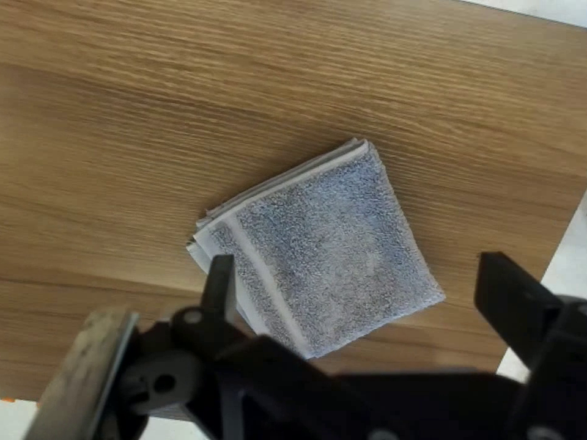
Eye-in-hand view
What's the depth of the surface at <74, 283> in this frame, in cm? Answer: approx. 43.4 centimetres
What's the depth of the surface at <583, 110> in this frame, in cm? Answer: approx. 40.7 centimetres
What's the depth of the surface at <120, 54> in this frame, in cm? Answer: approx. 35.4 centimetres
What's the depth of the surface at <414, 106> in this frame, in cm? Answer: approx. 38.9 centimetres
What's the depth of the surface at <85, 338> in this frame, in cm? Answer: approx. 10.3 centimetres
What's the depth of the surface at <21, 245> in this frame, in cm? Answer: approx. 41.5 centimetres
